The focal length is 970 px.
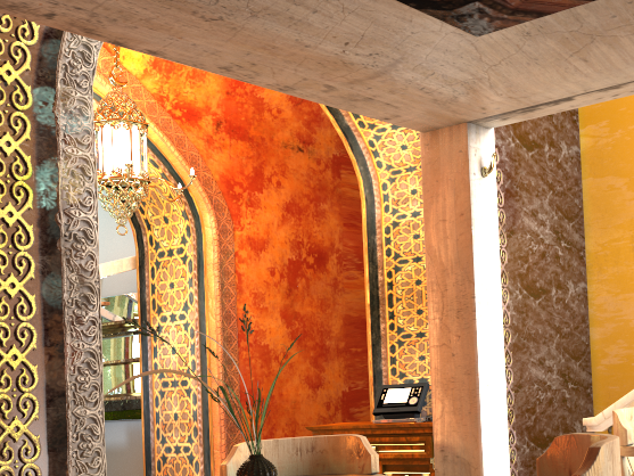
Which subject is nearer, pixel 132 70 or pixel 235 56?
pixel 235 56

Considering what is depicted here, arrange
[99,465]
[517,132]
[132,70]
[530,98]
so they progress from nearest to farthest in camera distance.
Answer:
[530,98] < [99,465] < [517,132] < [132,70]

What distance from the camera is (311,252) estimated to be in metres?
11.2

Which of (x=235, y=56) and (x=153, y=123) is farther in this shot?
(x=153, y=123)

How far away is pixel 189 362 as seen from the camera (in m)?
10.2

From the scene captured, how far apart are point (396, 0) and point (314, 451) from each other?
75.7 inches

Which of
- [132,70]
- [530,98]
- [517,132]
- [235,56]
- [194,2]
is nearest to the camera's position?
[194,2]

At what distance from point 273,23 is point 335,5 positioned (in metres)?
0.19

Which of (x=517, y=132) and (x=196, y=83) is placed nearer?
(x=517, y=132)

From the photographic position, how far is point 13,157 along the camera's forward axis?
5.02 metres

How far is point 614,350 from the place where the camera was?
9.09 m

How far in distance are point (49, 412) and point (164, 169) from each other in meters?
5.38

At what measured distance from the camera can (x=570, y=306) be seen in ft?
29.7

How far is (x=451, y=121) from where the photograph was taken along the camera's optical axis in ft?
13.6

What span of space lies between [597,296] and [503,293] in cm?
158

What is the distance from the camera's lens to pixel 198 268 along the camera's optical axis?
10.2 metres

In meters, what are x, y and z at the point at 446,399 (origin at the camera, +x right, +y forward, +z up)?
(0.56, 4.09, -0.69)

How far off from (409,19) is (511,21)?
13.8 inches

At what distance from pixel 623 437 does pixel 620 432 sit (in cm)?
3

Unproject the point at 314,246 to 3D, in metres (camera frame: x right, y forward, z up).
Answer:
(-0.02, 11.27, -0.11)

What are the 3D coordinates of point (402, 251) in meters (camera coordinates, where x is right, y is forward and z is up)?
(0.74, 8.38, -0.11)

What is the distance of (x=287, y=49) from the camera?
323 cm

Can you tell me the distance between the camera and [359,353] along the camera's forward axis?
1159cm
